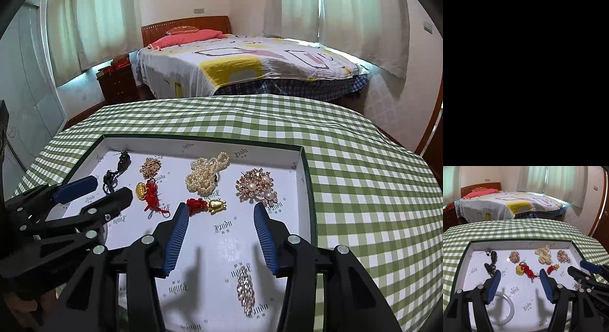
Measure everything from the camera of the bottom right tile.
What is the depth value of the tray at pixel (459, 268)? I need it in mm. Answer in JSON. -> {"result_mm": 120}
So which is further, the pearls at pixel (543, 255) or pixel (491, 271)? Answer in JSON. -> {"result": "pearls at pixel (543, 255)"}
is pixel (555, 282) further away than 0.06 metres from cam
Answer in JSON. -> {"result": true}
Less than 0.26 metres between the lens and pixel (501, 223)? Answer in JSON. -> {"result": false}
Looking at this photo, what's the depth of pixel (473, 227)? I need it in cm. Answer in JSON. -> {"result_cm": 29.1}
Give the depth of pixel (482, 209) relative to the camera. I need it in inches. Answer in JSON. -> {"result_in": 21.8}
